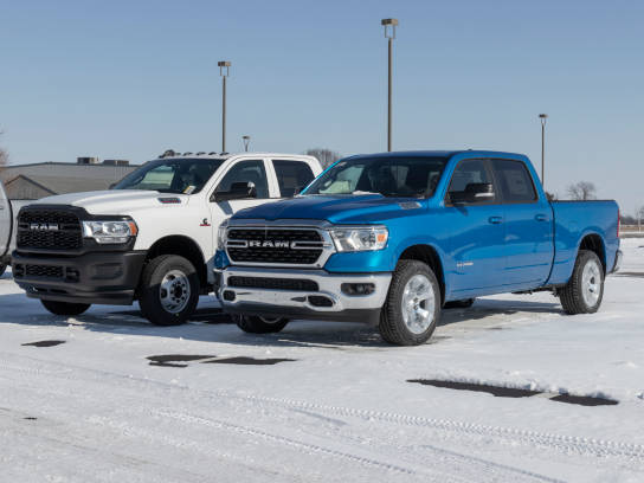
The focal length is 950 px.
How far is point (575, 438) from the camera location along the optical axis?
535 cm

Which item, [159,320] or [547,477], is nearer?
[547,477]

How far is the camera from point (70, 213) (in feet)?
33.2

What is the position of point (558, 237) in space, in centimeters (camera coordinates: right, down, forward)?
(271, -5, 1095)

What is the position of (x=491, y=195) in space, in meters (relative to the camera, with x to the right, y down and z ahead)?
(1.70, -0.46, 9.53)

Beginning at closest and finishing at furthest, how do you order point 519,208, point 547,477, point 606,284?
1. point 547,477
2. point 519,208
3. point 606,284

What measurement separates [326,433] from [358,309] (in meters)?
2.95

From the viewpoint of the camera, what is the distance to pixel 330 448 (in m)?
5.16

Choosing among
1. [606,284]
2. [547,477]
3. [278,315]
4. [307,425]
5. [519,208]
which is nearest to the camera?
[547,477]

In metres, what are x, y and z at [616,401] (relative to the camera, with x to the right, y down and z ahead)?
(1.96, 1.07, 6.38)

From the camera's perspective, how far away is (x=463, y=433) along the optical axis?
18.0 ft

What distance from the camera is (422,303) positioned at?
29.3 ft

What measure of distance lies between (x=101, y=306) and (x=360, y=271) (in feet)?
20.0

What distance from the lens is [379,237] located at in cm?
844

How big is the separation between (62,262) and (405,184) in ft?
12.2

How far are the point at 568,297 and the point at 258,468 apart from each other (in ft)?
24.8

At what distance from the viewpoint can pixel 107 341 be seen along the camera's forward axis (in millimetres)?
9398

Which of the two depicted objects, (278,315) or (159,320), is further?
(159,320)

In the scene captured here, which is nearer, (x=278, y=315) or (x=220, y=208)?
(x=278, y=315)

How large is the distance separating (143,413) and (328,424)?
3.92 feet

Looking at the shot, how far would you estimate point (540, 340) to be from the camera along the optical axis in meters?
9.39

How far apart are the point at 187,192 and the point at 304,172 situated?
75.7 inches

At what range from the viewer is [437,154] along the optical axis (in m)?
9.96
